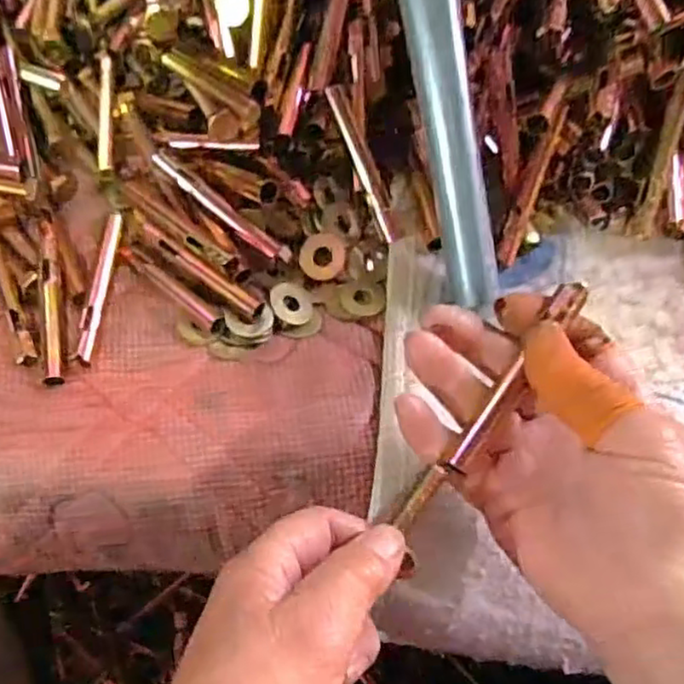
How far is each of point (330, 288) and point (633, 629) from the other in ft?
0.733

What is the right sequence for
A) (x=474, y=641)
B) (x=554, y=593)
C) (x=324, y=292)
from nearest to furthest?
(x=554, y=593) → (x=474, y=641) → (x=324, y=292)

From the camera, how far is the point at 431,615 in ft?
0.988

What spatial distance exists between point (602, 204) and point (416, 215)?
0.098 metres

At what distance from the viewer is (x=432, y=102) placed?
35.0cm

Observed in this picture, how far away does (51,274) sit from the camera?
338mm

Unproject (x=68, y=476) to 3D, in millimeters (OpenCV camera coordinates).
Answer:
(-132, 65, 300)

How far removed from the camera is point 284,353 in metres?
0.351

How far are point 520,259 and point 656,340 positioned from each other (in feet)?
0.267

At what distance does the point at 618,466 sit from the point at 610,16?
240 millimetres

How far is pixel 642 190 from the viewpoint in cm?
40.0

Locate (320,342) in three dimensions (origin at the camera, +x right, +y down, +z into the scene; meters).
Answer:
(-0.013, 0.002, 0.357)

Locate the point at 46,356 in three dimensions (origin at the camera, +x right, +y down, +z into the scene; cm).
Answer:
(-14.8, 0.8, 31.9)

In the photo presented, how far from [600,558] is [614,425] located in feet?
0.150

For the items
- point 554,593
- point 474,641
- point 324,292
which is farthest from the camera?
point 324,292

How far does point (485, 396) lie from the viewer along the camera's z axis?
272 mm

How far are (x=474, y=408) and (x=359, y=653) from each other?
104 millimetres

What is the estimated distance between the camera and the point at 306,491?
312mm

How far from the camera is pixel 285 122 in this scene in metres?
0.374

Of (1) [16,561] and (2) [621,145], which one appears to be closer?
(1) [16,561]

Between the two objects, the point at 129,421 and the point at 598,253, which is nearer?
the point at 129,421

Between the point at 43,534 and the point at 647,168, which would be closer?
the point at 43,534

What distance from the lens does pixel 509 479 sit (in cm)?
26.9
